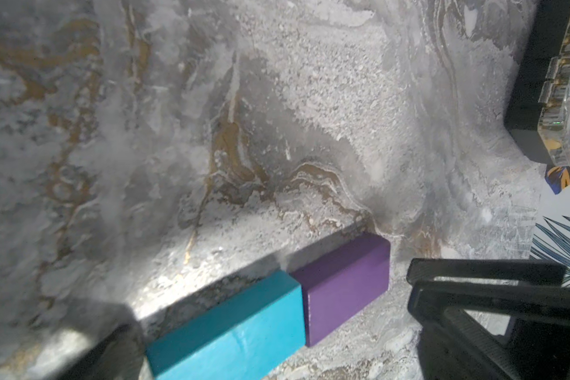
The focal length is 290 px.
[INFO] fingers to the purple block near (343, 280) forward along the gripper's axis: 1.5 inches
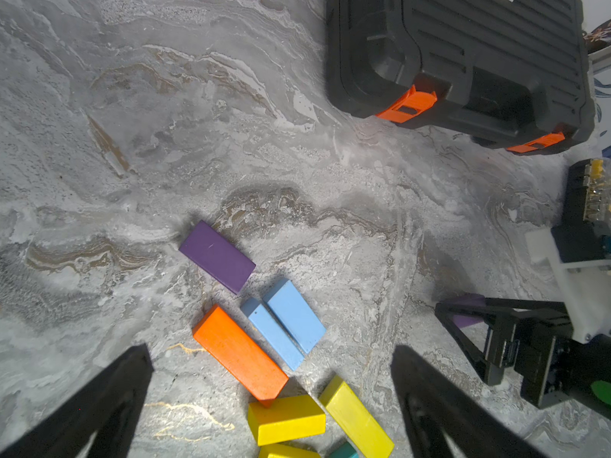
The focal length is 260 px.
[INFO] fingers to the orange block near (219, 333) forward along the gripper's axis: 3.2 inches
